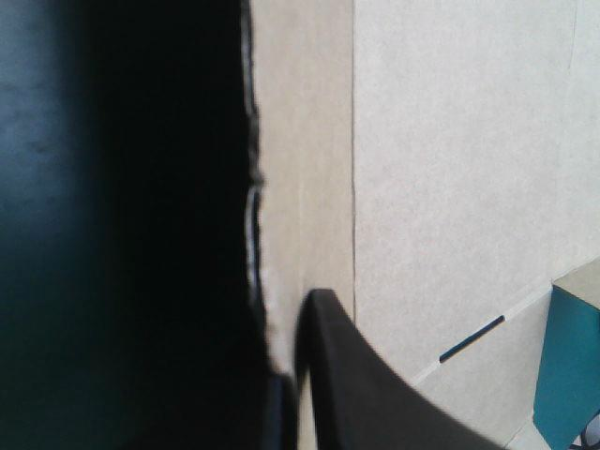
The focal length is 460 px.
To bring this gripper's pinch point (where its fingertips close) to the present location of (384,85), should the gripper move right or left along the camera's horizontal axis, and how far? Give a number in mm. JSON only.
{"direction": "right", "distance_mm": 29}

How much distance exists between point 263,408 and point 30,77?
0.083 m

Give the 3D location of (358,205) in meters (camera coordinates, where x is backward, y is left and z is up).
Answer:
(-0.166, -0.022, -0.001)

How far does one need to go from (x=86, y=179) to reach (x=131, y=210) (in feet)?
0.041

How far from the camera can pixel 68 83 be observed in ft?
0.338

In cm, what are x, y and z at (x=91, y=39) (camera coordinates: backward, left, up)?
(-10.4, 4.5, 3.6)

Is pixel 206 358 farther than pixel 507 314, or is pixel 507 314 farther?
pixel 507 314

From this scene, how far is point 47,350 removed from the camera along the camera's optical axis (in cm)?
10.9

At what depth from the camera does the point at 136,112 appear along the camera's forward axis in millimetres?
110

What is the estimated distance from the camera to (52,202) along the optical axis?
0.342 feet

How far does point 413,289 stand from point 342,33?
0.365ft

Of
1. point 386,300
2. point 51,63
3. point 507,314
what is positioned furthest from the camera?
point 507,314

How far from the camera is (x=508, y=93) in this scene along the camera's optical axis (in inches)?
8.52

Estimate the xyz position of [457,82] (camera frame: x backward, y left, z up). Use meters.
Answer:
(-0.190, -0.065, 0.048)

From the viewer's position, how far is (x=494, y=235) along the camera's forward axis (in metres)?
0.234

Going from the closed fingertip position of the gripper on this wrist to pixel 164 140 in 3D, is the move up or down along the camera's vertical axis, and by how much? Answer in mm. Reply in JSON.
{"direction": "up", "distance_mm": 47}

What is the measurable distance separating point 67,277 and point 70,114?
0.123 ft

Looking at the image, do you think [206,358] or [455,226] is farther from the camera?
[455,226]

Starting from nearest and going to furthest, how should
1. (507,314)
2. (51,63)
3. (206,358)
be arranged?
(51,63)
(206,358)
(507,314)

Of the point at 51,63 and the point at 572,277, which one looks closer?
the point at 51,63

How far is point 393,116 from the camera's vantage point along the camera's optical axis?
0.169 metres

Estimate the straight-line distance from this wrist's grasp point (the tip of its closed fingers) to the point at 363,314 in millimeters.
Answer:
66

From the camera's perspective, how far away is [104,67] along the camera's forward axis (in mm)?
106

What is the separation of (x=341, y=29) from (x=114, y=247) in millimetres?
92

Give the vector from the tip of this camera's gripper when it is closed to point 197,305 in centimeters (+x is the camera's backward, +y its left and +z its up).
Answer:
(-0.8, 2.9, 0.3)

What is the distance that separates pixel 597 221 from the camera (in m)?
0.323
